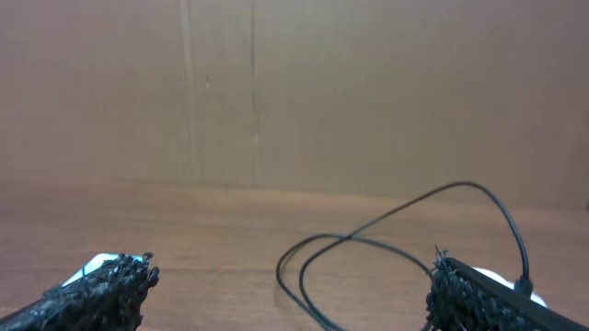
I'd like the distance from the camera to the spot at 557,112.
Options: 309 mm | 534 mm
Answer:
534 mm
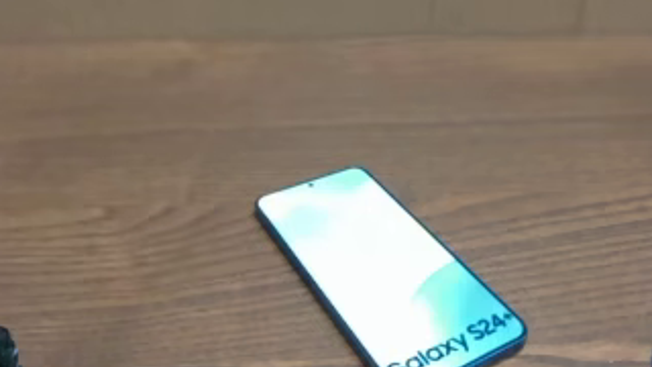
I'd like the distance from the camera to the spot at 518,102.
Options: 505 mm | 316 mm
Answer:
505 mm
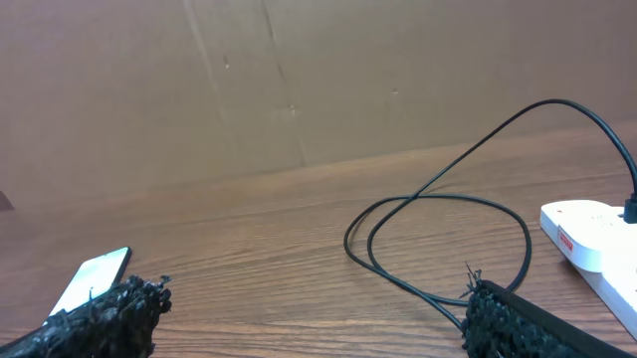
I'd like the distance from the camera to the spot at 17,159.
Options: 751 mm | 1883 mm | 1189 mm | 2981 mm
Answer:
751 mm
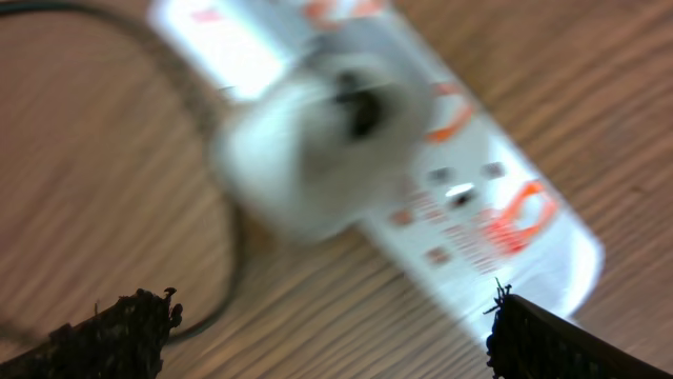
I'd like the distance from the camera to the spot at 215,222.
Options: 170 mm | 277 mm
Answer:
170 mm
